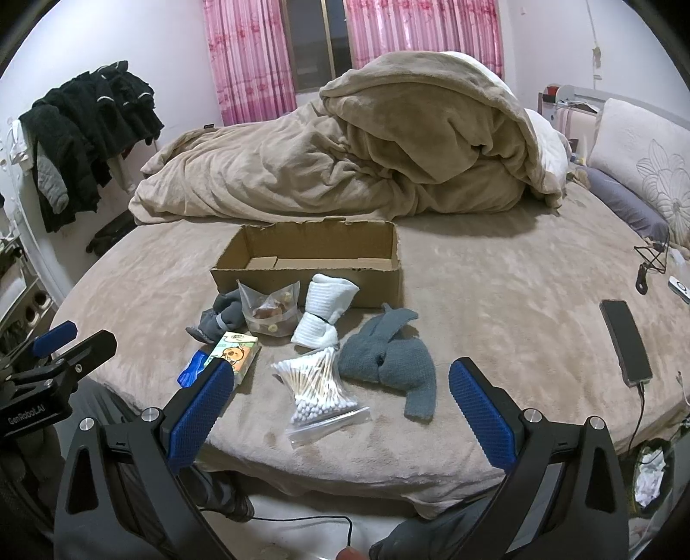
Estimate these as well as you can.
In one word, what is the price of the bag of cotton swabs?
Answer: Unknown
Straight-line distance, the surface at x=422, y=331 to the open cardboard box at pixel x=311, y=259 (inches)? Digits only.
Answer: 8.7
Which of the point at pixel x=235, y=351 and the open cardboard box at pixel x=311, y=259 is the camera farther from?
Answer: open cardboard box
So how far away from us is the rumpled tan duvet at pixel x=367, y=151 in this picture (inches)? Digits only.
Answer: 19.6
Does the surface at x=168, y=418 appear deeper in the image than the surface at x=422, y=331? True or false?
Answer: False
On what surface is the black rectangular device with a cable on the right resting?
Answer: It is resting on a bed with a beige cover.
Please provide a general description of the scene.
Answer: A bed holds a bunched-up brown blanket and an open cardboard box, with several small items laid out in front of the box, including a bag of cotton swabs and folded or knotted cloths. Pink patterned curtains hang at the window behind the bed, and dark clothes hang on the left. Black gripper parts with blue pads are visible in the foreground.
